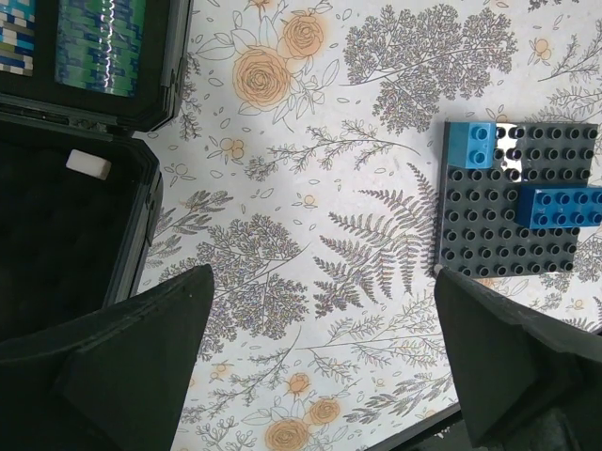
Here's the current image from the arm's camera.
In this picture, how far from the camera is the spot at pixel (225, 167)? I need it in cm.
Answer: approximately 29.6 centimetres
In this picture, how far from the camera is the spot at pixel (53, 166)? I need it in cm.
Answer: approximately 23.1 centimetres
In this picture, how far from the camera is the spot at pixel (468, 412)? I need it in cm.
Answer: approximately 11.3 centimetres
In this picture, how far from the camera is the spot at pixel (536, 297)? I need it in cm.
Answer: approximately 35.3 centimetres
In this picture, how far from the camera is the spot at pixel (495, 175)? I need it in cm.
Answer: approximately 30.7 centimetres
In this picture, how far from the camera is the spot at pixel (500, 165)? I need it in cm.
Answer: approximately 30.5 centimetres
